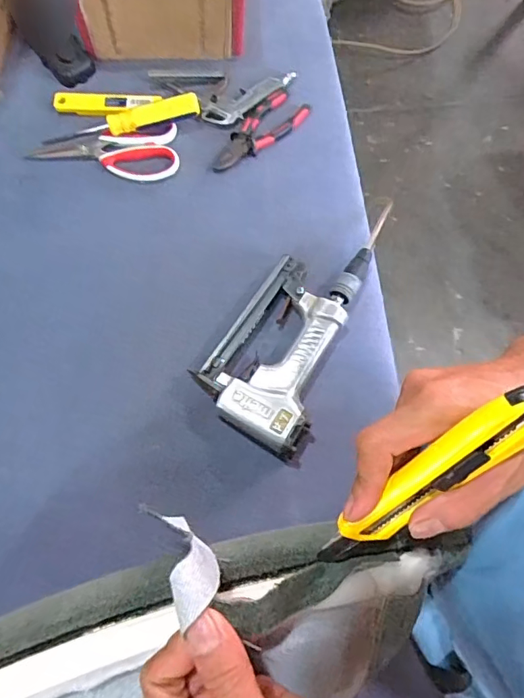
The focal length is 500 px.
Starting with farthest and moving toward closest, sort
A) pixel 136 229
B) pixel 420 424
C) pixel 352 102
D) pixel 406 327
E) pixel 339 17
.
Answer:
pixel 339 17, pixel 352 102, pixel 406 327, pixel 136 229, pixel 420 424

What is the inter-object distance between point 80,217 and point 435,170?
131.9 centimetres

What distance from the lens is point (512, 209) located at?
4.912ft

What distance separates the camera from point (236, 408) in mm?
496

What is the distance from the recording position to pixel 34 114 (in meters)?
0.644

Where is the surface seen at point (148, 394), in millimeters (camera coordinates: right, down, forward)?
(-122, 49, 537)

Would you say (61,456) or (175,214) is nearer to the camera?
(61,456)

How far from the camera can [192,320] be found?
56.6cm

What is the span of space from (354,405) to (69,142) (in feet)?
1.545

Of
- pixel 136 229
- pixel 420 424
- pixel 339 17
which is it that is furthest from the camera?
pixel 339 17

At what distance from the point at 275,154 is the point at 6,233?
13.41 inches

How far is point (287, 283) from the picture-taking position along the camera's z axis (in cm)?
56.1

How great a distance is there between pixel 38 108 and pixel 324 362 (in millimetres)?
498

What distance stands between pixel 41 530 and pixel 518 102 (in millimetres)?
1906

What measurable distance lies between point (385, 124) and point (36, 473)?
1.544m

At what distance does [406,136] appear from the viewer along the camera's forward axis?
5.316 ft

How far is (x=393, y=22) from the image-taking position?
1734 millimetres

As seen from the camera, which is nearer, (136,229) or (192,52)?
(136,229)

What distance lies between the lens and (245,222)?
0.609 m

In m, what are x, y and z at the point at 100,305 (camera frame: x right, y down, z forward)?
(-0.184, -0.050, 0.568)

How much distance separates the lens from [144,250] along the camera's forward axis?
59.2cm

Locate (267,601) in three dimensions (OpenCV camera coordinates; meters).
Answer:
(0.003, 0.130, 0.255)

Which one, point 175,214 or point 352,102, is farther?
point 352,102
